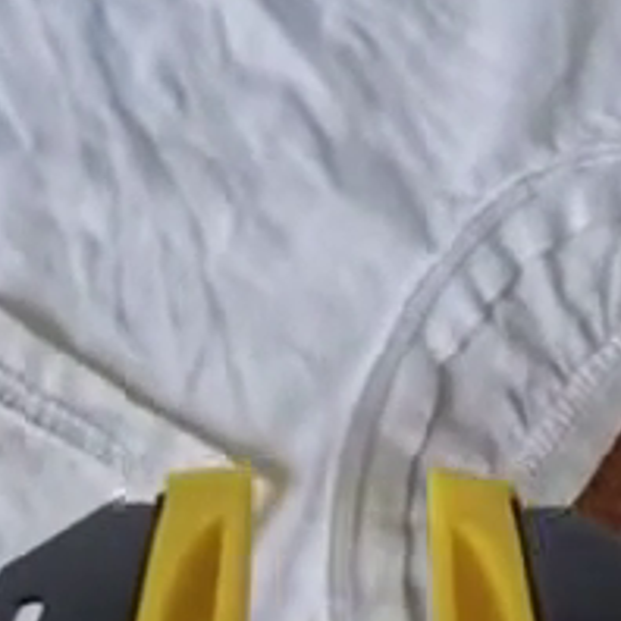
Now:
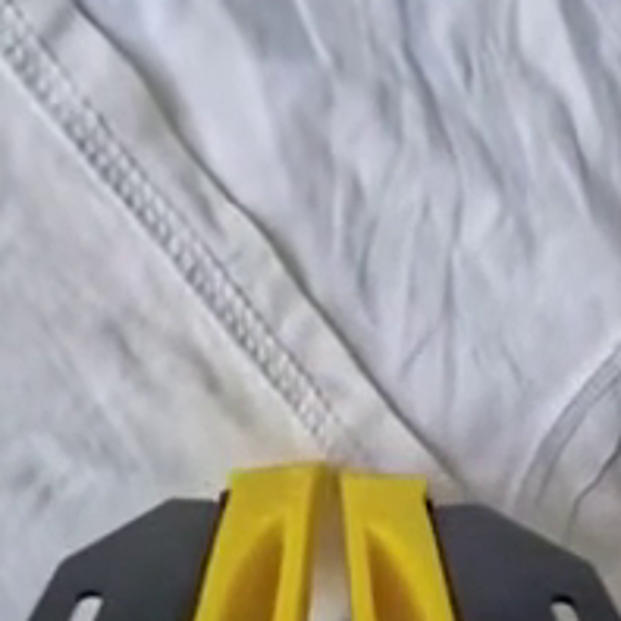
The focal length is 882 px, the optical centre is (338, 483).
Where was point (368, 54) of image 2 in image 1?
[71, 121]
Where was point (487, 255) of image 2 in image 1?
[241, 260]
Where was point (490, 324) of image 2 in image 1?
[266, 321]
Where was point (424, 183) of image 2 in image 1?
[153, 218]
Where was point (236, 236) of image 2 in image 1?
out of view
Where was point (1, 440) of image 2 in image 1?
out of view
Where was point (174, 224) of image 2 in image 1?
out of view
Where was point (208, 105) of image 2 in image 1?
out of view
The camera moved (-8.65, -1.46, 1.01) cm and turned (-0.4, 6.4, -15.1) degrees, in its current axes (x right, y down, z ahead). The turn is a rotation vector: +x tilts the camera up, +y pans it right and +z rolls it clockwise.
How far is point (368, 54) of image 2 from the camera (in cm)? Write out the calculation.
In image 1: (71, 121)
Lens distortion: too large to triangulate
Depth ≈ 23.7 cm
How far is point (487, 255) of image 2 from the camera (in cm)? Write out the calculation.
In image 1: (241, 260)
Lens distortion: small
Without the rotation = (241, 260) rotated by (0.4, -6.4, 15.1) degrees = (204, 219)
Disparity in x = 204 − 487 = -283 px
Pixels from centre = 204 − 338 = -134 px
Depth = (focal length × move right − pixels from centre × move ahead) ÷ disparity = (882 × (-8.65) − (-134) × 1.01) ÷ (-283) = (-7629.3 − (-135.34)) ÷ (-283) = -7493.96 ÷ (-283) = 26.5 cm
